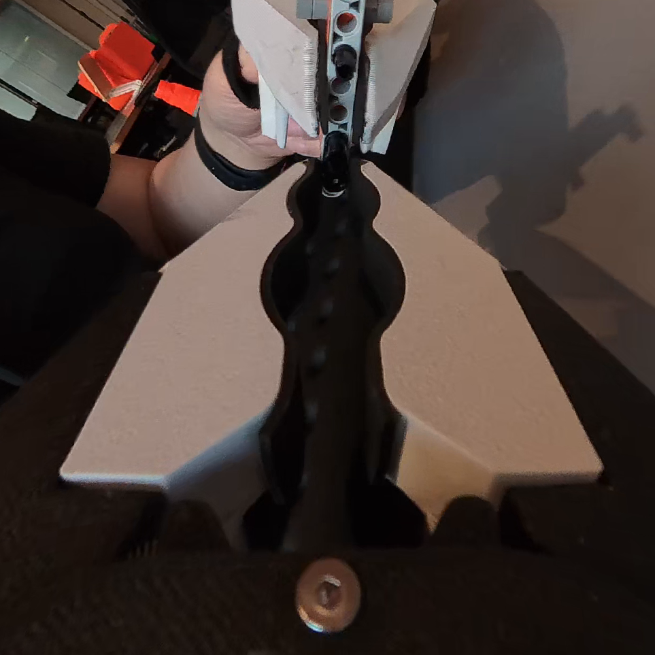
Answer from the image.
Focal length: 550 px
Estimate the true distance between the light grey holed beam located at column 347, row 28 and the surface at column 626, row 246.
About 98mm apart.
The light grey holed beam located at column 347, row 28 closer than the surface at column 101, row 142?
yes
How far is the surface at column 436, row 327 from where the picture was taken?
86mm or so.
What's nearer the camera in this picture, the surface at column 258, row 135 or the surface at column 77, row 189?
The surface at column 258, row 135 is nearer.
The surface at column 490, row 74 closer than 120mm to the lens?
no
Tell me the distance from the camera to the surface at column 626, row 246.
151mm from the camera.
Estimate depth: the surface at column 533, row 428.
That's 73mm.
